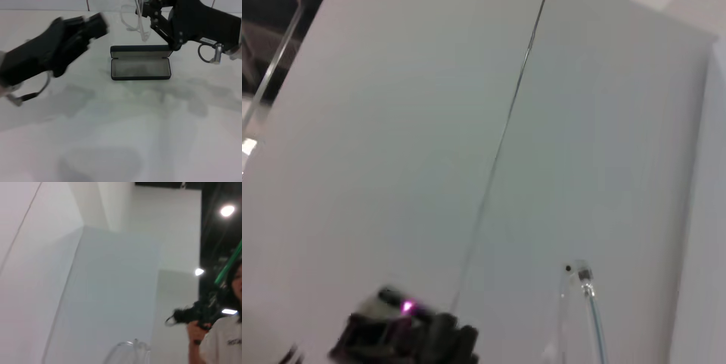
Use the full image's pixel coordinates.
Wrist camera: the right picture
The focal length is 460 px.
### how far away is the spot at (503,303) from the spot at (454,224)
a) 33 centimetres b) 15 centimetres
b) 15 centimetres

### how far away is the spot at (337,252) from the spot at (652,218)
a) 26 centimetres b) 13 centimetres c) 54 centimetres d) 112 centimetres
c) 54 centimetres

### how far away is the spot at (550,290) from the spot at (711,209)
a) 86 centimetres b) 51 centimetres c) 145 centimetres d) 30 centimetres
d) 30 centimetres

